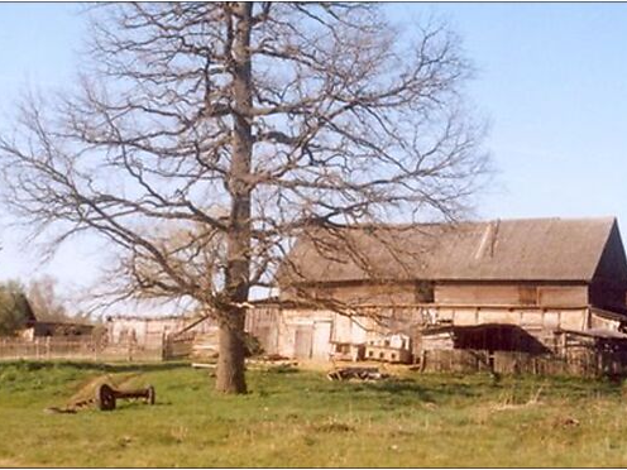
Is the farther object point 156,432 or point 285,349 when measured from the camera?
point 285,349

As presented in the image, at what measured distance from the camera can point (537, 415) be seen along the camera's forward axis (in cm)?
1768

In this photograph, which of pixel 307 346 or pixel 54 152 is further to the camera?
pixel 307 346

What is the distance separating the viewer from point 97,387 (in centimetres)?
1951

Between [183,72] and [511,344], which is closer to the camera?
[183,72]

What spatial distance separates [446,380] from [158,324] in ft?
30.2

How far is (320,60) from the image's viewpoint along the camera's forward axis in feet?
67.0

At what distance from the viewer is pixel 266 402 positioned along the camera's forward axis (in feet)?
68.3

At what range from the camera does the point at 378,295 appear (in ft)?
78.3

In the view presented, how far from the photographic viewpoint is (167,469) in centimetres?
1252

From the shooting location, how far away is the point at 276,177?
20312 millimetres

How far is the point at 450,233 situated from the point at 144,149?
7.30m

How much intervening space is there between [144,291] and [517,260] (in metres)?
19.4

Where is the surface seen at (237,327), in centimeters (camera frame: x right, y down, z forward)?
(-178, 217, 2206)

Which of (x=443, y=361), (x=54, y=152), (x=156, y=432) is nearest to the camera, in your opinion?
(x=156, y=432)

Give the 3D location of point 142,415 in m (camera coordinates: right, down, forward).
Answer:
(-3.30, 3.47, 18.14)

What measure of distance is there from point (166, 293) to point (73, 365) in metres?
3.66

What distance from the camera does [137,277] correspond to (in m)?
20.5

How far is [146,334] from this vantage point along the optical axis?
2430 centimetres

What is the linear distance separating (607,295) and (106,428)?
1010 inches

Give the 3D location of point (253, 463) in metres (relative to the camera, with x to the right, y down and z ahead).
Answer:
(-0.81, 3.07, 12.73)

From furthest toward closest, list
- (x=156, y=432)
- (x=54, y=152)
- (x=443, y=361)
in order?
(x=443, y=361) > (x=54, y=152) > (x=156, y=432)

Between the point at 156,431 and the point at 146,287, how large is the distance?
227 inches
